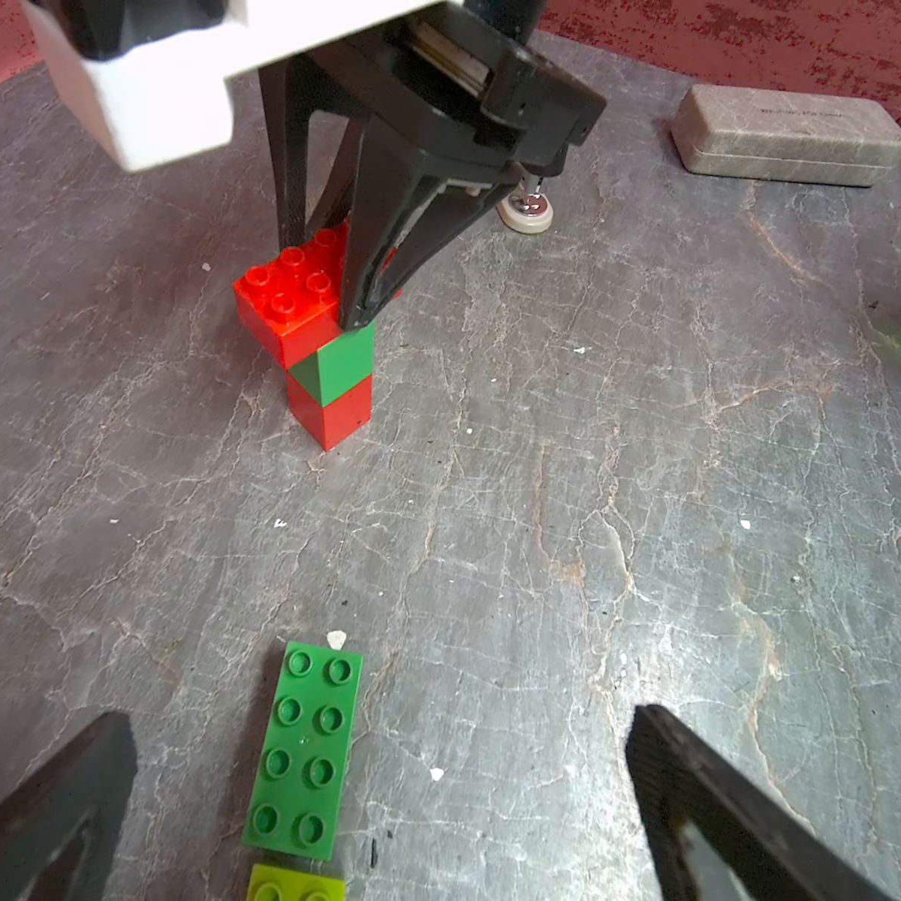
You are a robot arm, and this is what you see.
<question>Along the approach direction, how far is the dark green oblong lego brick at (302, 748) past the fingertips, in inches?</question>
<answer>About 2.3 inches.</answer>
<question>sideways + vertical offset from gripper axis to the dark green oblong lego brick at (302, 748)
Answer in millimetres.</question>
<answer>Shift 29 millimetres to the left and 90 millimetres down.</answer>
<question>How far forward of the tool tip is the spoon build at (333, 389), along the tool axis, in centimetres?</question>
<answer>Approx. 15.9 centimetres.</answer>
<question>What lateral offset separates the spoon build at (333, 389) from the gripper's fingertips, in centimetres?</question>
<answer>About 2.2 centimetres to the left, I think.</answer>
